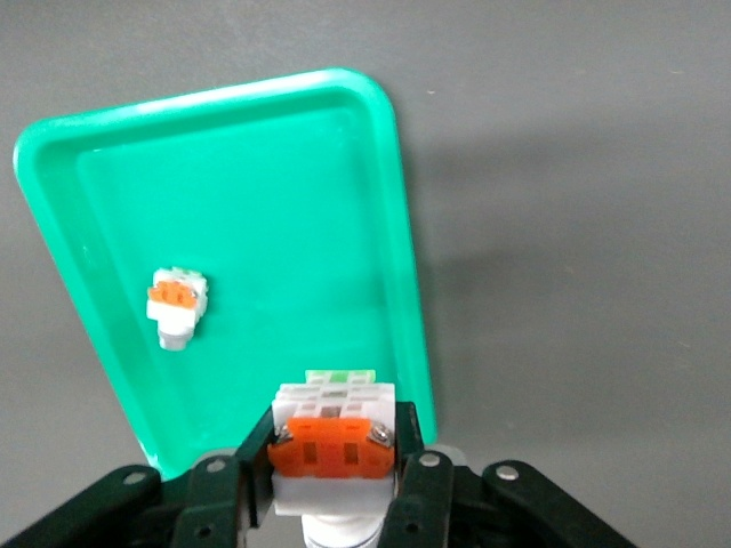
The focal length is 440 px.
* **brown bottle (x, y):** Brown bottle not found.
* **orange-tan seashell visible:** No.
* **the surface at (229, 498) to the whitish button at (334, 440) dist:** 3 centimetres.
